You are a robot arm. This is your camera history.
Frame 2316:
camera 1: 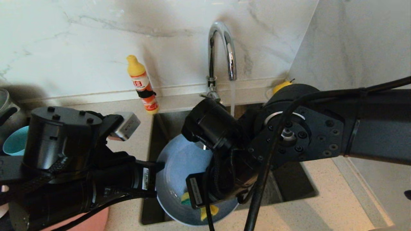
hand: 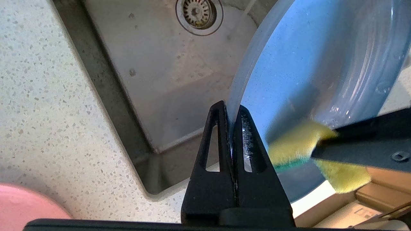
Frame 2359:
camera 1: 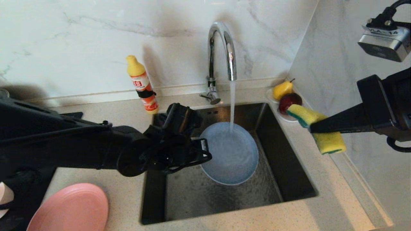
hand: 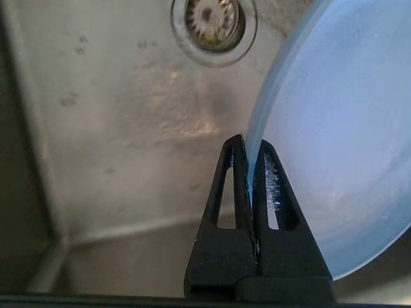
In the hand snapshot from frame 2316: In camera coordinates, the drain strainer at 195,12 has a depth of 0.508 m.
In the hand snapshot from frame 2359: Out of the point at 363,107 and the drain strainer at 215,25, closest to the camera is the point at 363,107.
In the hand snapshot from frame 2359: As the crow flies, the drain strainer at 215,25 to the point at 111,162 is 0.229 m.
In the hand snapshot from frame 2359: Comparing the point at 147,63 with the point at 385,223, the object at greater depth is the point at 147,63.
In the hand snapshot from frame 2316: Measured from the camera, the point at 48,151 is 0.237 m away.
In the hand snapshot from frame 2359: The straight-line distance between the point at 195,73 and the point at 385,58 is 0.262 m.
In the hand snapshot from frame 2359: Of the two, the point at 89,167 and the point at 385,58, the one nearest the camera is the point at 385,58.
